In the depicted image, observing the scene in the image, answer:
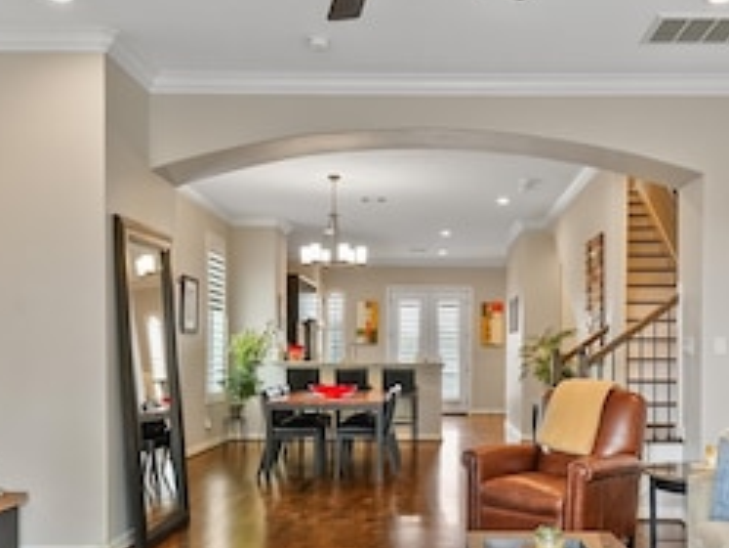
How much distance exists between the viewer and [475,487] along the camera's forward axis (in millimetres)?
4725

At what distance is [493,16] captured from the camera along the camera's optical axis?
14.5ft

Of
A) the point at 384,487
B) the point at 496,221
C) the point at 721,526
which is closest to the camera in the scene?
the point at 721,526

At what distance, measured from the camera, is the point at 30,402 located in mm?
4807

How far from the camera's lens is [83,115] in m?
4.87

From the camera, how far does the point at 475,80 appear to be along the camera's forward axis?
5.33m

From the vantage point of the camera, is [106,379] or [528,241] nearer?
[106,379]

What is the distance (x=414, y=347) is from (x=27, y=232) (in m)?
10.1

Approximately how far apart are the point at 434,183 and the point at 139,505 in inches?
201

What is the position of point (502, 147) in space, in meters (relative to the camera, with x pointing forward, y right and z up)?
(5.71, 0.93, 0.82)

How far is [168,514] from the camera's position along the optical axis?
544 centimetres

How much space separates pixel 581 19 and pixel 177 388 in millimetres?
3480

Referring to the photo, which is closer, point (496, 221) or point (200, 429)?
point (200, 429)

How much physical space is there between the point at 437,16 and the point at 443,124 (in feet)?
3.36

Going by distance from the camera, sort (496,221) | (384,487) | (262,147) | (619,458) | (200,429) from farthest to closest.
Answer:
1. (496,221)
2. (200,429)
3. (384,487)
4. (262,147)
5. (619,458)

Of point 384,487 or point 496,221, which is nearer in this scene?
point 384,487

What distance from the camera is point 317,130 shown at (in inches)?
213

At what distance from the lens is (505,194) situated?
9567mm

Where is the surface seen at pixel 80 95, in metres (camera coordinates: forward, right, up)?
(4.89, -1.53, 0.95)

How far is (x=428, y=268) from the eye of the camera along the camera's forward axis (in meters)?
14.6

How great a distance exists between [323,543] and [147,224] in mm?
2281

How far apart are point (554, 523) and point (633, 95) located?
2708 mm

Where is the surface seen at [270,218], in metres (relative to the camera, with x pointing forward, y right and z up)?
(11.06, -1.16, 0.67)
